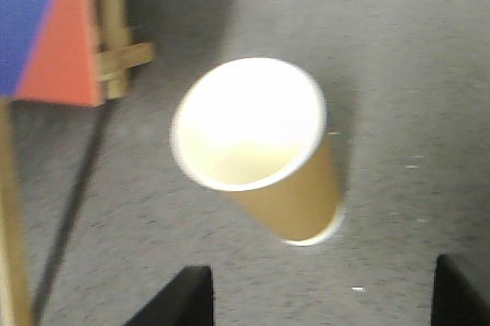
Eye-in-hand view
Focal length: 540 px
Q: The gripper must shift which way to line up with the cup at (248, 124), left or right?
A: I'd say left.
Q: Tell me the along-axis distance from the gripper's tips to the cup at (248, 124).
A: Estimated 23.2 centimeters.
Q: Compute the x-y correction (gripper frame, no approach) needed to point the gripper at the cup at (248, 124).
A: Shift 4.4 centimeters to the left and 3.5 centimeters down.
